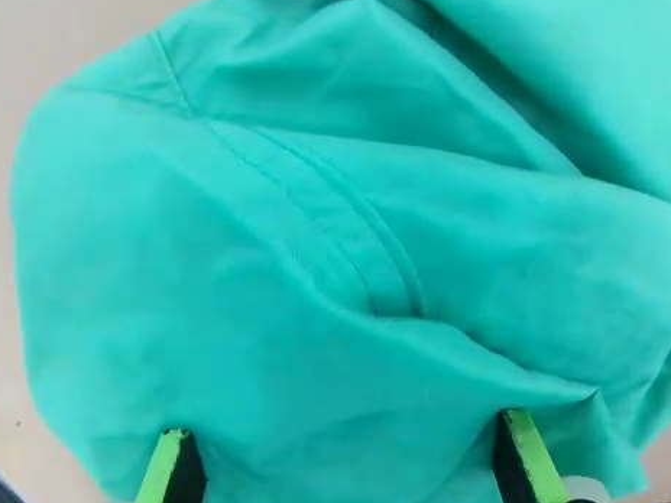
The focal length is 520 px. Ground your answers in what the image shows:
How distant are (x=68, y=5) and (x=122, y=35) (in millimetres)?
35

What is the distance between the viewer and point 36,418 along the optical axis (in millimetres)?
241

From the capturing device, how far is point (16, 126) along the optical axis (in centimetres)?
21.0

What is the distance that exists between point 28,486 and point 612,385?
12.09 inches

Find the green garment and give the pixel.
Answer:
[346, 227]

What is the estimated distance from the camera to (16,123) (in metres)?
0.209

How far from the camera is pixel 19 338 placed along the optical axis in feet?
0.759

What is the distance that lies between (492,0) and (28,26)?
0.201m

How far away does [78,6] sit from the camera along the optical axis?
0.196m

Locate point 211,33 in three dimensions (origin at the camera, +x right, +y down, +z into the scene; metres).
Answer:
(-0.036, -0.063, 0.140)

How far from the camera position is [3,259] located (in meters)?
0.224

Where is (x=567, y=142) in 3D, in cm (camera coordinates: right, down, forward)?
(6.4, -3.2, 13.6)

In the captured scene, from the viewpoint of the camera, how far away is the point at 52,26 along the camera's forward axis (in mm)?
198

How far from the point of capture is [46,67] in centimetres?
20.3
